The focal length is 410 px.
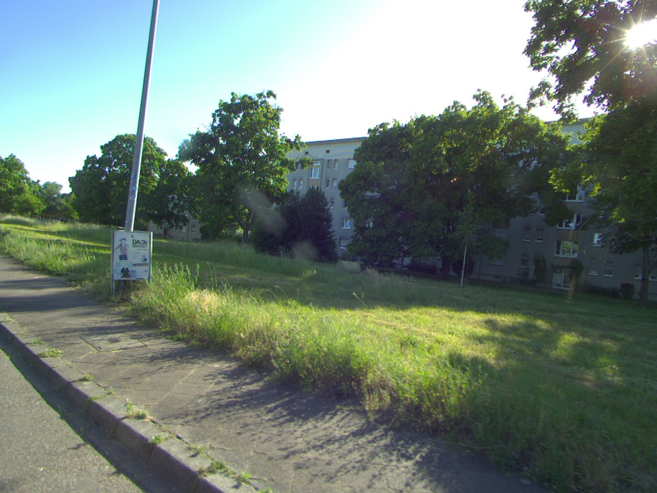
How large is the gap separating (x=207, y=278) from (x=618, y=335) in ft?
36.4

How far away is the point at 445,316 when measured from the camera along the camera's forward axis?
32.4 ft

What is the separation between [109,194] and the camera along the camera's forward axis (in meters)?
67.4

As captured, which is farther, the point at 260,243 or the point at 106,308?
the point at 260,243

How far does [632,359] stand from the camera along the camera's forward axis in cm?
672

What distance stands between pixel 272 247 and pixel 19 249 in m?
27.5

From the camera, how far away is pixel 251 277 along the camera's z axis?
14576 mm

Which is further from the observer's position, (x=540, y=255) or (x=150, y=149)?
(x=150, y=149)

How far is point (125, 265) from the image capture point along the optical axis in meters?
7.89

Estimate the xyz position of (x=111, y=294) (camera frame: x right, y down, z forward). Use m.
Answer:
(-4.04, 0.87, 7.79)

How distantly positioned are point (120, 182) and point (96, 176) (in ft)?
10.4

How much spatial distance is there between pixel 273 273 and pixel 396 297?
590cm

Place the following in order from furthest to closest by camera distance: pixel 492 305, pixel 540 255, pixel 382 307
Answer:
pixel 540 255 → pixel 492 305 → pixel 382 307

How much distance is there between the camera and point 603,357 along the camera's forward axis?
6393 mm

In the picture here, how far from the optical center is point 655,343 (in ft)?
28.5

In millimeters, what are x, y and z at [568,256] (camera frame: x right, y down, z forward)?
(23750, 1006, 38732)

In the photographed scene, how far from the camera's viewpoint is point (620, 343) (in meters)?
8.16

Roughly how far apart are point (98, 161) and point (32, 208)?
87.3ft

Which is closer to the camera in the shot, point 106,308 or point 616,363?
point 616,363

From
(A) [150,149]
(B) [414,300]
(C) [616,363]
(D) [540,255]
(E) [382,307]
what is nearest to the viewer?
(C) [616,363]

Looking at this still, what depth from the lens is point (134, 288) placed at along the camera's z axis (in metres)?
8.06

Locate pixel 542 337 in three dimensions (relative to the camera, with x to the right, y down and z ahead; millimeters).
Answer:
(4345, 1773, 7933)

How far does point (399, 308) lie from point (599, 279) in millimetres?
35621
